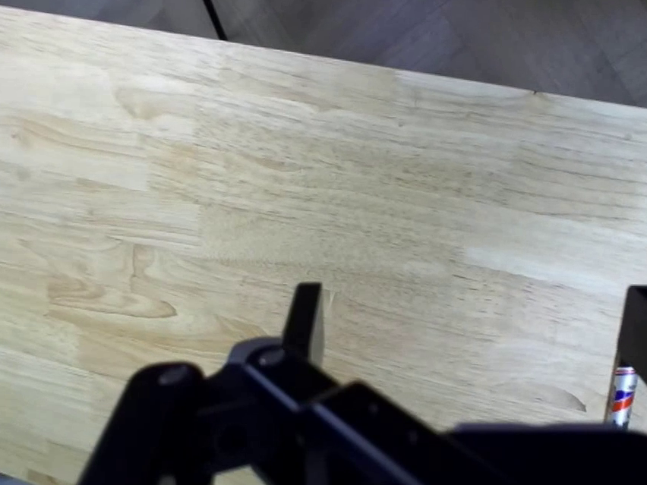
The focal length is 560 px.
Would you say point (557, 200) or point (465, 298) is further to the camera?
point (465, 298)

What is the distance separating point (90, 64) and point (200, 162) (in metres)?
0.13

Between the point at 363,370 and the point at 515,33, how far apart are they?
0.80 m

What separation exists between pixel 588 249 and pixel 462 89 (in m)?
0.15

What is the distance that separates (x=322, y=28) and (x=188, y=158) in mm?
751

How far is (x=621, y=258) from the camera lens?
1.298 ft

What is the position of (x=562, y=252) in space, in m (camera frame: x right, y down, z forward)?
(0.181, 0.008, 0.409)

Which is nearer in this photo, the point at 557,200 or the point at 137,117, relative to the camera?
the point at 557,200

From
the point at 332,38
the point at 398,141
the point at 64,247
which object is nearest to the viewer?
the point at 398,141

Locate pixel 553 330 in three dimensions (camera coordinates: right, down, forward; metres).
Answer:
(0.181, 0.070, 0.426)

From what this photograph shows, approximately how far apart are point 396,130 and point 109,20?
1135mm

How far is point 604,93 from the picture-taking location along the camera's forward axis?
0.99 meters

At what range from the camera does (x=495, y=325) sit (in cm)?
44.1

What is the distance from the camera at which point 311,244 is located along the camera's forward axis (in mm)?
478

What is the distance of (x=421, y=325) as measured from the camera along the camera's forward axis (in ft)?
1.51

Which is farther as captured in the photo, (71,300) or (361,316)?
(71,300)

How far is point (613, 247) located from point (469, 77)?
0.74 metres

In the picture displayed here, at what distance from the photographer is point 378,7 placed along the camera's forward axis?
3.582 ft

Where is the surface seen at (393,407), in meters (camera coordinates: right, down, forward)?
(0.012, 0.028, 0.093)

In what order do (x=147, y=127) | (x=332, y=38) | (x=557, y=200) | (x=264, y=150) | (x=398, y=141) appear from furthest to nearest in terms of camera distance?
(x=332, y=38) → (x=147, y=127) → (x=264, y=150) → (x=398, y=141) → (x=557, y=200)

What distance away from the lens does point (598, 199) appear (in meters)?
0.39

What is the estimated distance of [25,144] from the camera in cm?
54.9

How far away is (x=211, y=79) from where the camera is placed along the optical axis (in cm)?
46.8
